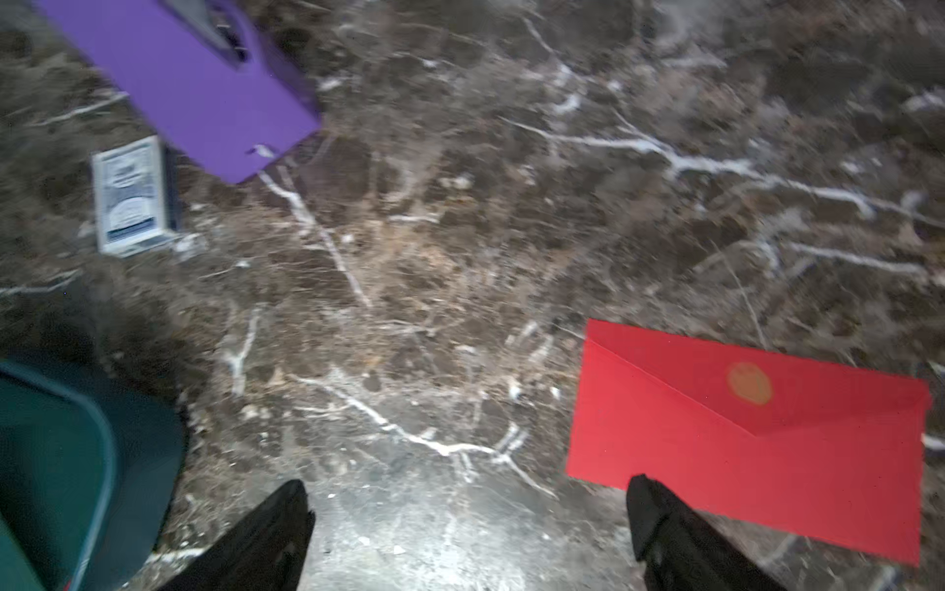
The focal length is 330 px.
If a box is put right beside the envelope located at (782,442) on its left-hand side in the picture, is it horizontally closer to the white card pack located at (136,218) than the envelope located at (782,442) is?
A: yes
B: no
A
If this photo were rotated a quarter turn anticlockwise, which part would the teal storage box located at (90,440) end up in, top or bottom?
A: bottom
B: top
A
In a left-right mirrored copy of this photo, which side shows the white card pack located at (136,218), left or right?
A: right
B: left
A
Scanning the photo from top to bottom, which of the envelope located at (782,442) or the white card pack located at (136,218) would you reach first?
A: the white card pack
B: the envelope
A
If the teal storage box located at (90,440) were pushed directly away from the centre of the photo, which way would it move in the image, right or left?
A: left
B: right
A
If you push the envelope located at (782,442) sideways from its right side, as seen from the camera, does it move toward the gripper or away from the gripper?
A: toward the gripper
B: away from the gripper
A
